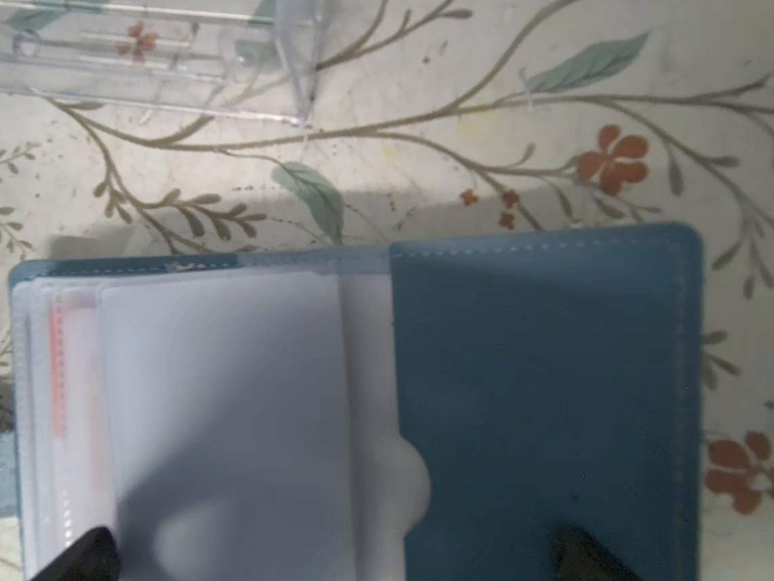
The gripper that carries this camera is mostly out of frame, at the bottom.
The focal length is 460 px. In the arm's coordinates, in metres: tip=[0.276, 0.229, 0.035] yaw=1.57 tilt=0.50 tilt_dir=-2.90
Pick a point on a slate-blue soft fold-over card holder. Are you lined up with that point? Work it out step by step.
Slate-blue soft fold-over card holder: pixel (544, 391)
Where the gripper would land: (334, 555)
Error right in the image ≈ 0.041 m
Error up in the image ≈ 0.033 m
Image right, in the arm's axes = (cos(yaw), sin(yaw)) = (cos(1.57), sin(1.57)) = (0.001, 1.000)
Image up, in the arm's axes = (-sin(yaw), cos(yaw)) = (-1.000, 0.001)
Move = error right × image right + error up × image up = 0.041 × (0.001, 1.000) + 0.033 × (-1.000, 0.001) = (-0.033, 0.041) m
Goal = tip + move = (0.276, 0.229) + (-0.033, 0.041) = (0.243, 0.270) m
Distance to move = √((-0.033)² + 0.041²) = 0.053 m
Lined up (within 0.02 m)? 0.053 ≥ 0.02, so no
